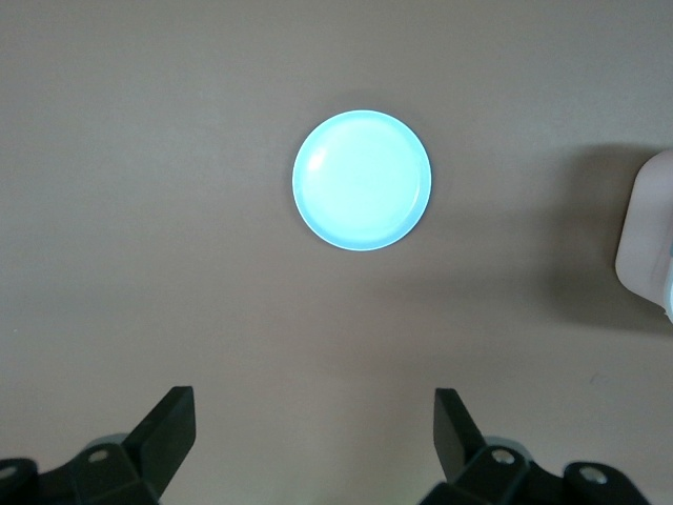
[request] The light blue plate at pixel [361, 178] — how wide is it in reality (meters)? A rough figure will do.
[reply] 0.19 m
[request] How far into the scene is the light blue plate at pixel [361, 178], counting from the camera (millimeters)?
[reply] 560 mm
